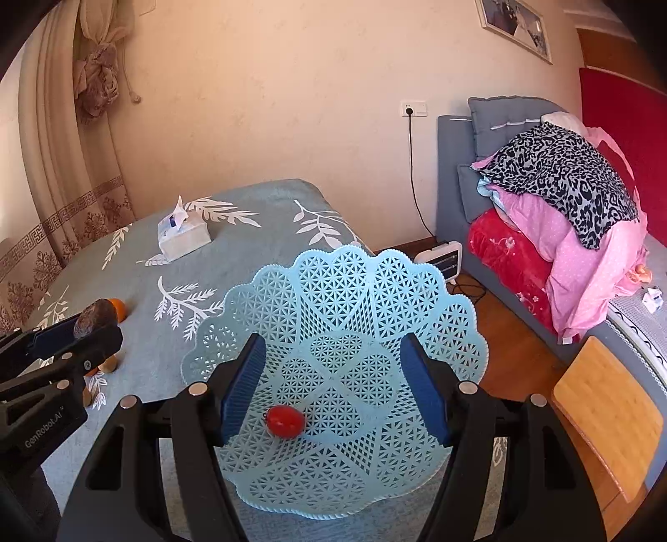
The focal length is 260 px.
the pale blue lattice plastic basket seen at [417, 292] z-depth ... 0.20 m.
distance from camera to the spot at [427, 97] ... 1.12 m.
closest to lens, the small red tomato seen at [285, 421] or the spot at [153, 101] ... The small red tomato seen at [285, 421].
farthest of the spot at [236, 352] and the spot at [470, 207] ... The spot at [470, 207].
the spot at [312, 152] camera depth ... 1.16 m.
